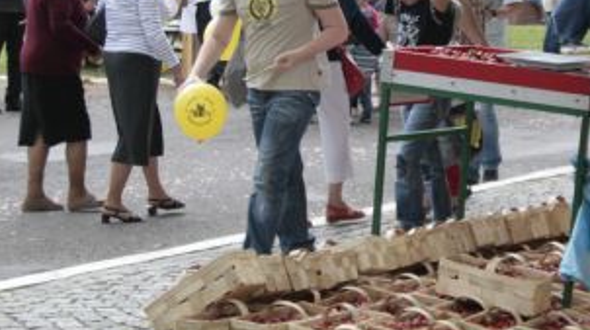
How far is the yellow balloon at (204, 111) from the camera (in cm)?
731.2
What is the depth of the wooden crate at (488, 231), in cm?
726.2
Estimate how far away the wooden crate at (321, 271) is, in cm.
652.0
